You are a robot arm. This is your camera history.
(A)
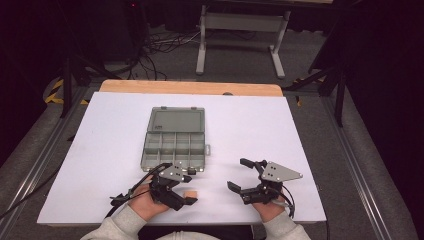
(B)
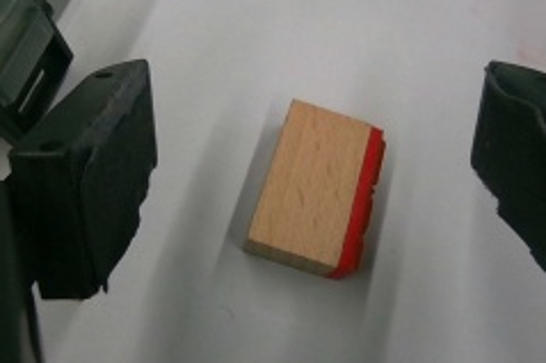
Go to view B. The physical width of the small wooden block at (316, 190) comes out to 1.0 inches.
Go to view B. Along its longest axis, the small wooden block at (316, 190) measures 1.4 inches.
